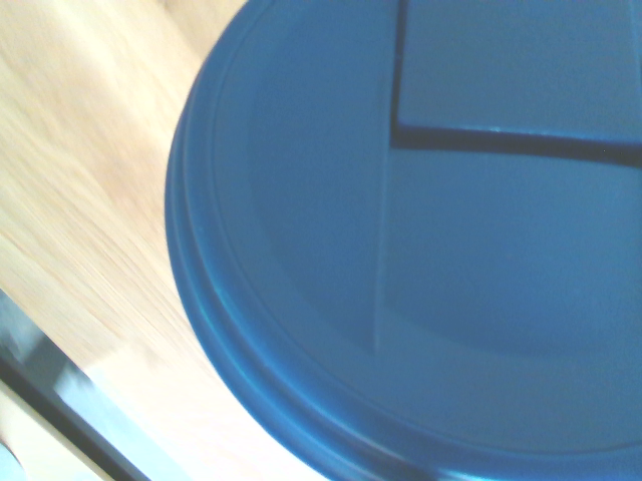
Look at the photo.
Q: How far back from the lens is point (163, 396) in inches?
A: 18.2
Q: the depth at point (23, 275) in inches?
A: 16.5
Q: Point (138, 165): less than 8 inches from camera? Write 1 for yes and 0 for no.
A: 0
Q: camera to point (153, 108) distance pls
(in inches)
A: 15.5
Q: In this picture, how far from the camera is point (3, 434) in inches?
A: 18.6
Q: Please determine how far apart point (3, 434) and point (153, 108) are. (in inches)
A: 11.2
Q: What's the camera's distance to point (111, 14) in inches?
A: 14.7
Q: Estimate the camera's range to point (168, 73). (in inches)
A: 15.2
